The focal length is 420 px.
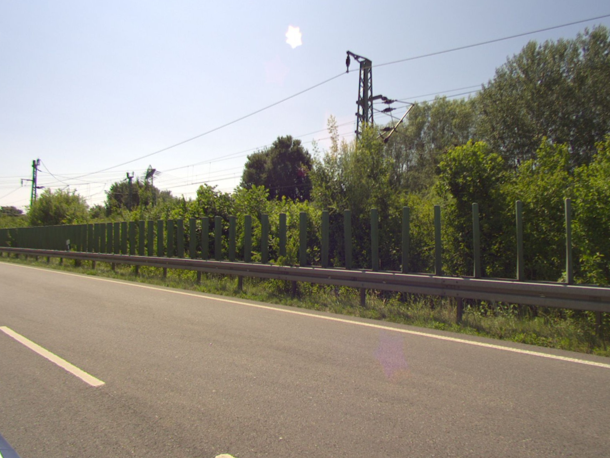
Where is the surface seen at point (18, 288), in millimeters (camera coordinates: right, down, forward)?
(-7986, 1610, 11817)

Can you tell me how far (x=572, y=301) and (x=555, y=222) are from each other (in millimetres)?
3247

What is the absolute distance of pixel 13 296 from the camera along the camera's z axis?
33.4 feet

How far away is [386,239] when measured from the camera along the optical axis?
1101 centimetres

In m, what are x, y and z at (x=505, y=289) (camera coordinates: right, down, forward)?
(3.01, 0.89, 6.16)

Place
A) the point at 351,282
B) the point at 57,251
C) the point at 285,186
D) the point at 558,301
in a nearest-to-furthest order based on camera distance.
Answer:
the point at 558,301 → the point at 351,282 → the point at 57,251 → the point at 285,186

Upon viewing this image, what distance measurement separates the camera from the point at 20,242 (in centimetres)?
2541

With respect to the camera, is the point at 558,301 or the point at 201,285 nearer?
the point at 558,301

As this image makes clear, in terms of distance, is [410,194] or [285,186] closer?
[410,194]

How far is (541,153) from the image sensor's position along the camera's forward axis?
9.18 metres

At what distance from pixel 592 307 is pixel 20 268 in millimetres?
21544

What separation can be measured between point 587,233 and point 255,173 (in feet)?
173

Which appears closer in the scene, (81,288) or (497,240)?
(497,240)

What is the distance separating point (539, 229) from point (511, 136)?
106 feet

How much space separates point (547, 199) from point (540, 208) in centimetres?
34

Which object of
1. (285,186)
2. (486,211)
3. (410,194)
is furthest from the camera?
(285,186)

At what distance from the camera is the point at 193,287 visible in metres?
11.3

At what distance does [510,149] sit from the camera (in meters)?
35.7

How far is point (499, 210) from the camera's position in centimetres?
906

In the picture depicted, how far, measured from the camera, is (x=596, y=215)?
298 inches

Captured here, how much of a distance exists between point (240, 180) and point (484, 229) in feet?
172

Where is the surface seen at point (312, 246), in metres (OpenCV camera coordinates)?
(0.23, 0.52, 12.66)

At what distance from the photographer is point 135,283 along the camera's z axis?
1274 cm
